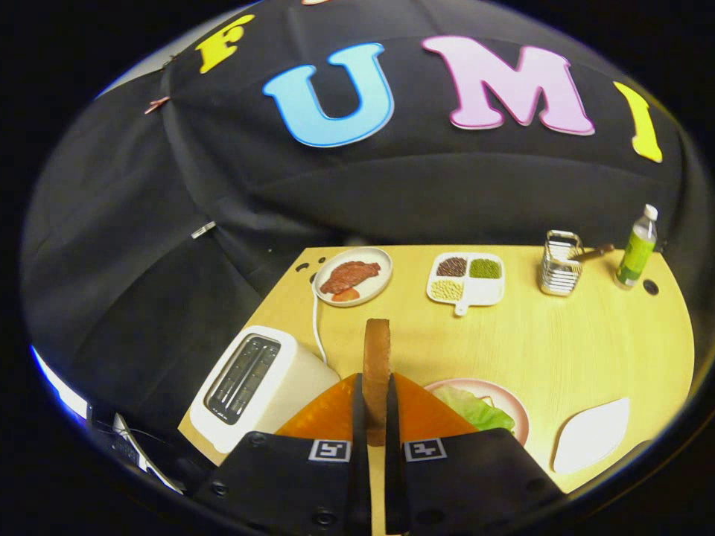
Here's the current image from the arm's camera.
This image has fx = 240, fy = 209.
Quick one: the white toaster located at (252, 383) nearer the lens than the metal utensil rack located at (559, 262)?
Yes.
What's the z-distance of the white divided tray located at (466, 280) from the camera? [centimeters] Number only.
47.0
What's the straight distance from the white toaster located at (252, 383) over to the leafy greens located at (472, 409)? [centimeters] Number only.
27.4
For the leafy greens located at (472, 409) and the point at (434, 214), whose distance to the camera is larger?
point at (434, 214)
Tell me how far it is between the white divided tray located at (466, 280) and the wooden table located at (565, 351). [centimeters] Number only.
26.3
